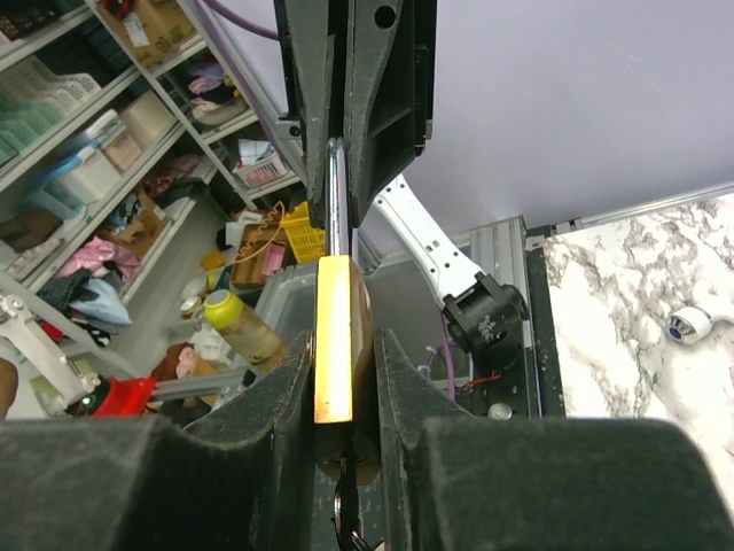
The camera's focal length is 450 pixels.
Of pixel x=311, y=457 and pixel x=165, y=192, which one is farther from the camera? Answer: Pixel x=165, y=192 lies farther out.
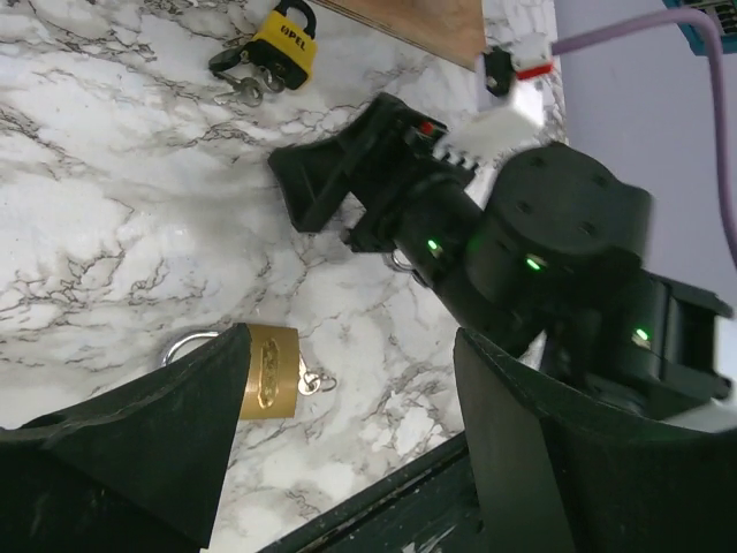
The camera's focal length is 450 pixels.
Of pixel x=199, y=51 and pixel x=643, y=59, which one is farther from the camera? Answer: Pixel x=643, y=59 lies farther out.
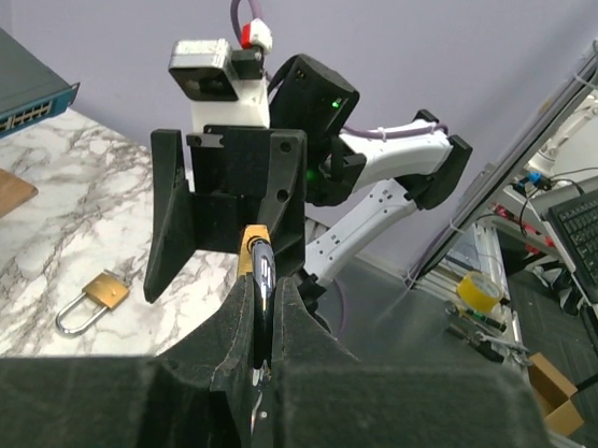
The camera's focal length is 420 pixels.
Of pixel x=452, y=417 and pixel x=180, y=38, which one is farther from the camera? Answer: Pixel x=180, y=38 lies farther out.
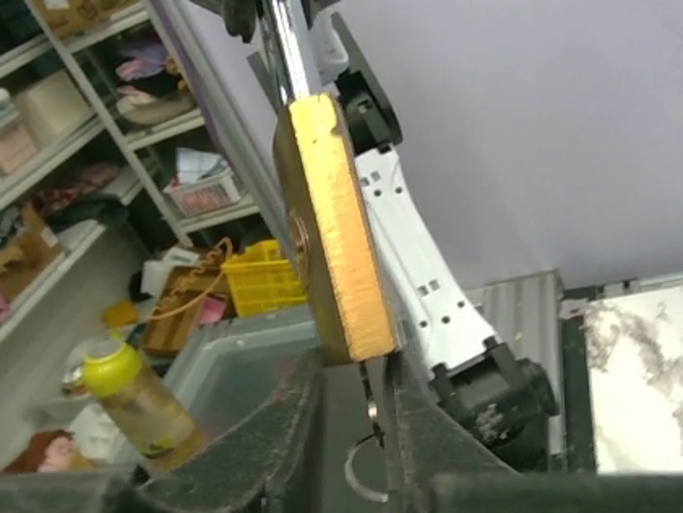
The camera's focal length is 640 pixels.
Of pixel x=151, y=112 and pixel x=409, y=448, which one is farther from the camera? Answer: Pixel x=151, y=112 lies farther out.
